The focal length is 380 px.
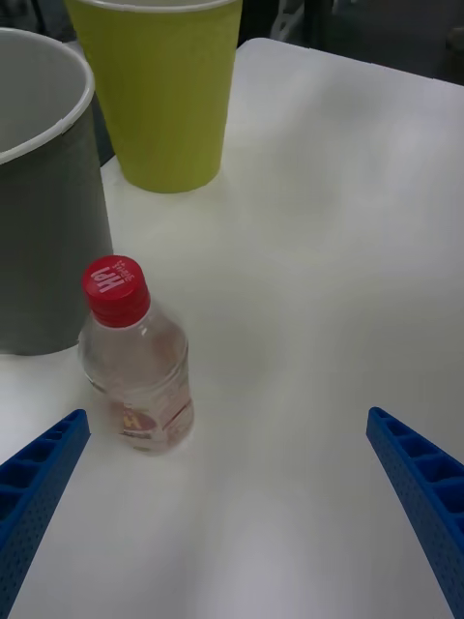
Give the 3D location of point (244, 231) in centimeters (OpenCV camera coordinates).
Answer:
(1.9, -10.9, 51.9)

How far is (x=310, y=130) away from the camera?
68.2 cm

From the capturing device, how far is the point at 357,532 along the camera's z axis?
31.4 cm

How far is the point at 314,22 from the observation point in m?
2.755

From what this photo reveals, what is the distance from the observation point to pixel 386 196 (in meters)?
0.579

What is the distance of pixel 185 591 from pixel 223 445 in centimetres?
11.4

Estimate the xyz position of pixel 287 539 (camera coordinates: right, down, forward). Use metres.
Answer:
(0.047, 0.187, 0.310)

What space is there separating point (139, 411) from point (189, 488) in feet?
0.391

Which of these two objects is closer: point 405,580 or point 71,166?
point 71,166

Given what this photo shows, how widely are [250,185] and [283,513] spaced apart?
446mm

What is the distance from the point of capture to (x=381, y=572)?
0.299m

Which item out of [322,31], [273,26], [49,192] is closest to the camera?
[49,192]

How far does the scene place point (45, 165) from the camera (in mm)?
240

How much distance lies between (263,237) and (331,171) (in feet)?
0.647

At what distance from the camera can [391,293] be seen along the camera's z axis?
1.534 ft

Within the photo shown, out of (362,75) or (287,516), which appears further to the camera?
(362,75)

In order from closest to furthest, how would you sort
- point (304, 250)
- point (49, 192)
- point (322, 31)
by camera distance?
1. point (49, 192)
2. point (304, 250)
3. point (322, 31)

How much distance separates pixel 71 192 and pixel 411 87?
0.827m

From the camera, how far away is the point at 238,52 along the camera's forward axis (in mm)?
867

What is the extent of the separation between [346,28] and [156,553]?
380.6 centimetres

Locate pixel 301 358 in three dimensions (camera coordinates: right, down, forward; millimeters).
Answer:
(76, 50, 408)

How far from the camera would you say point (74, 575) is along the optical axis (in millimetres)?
289
